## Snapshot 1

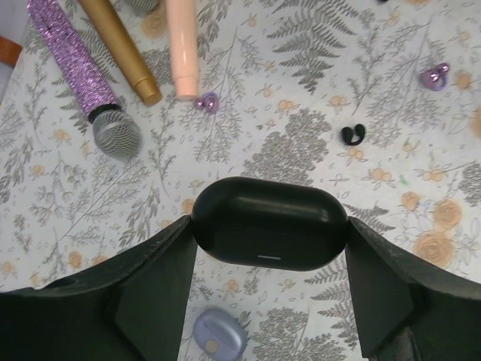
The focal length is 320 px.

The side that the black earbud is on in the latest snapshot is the right.
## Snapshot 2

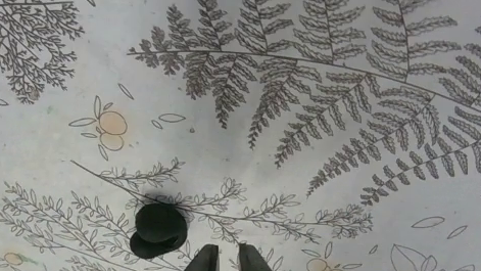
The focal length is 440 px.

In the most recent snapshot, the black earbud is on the left.
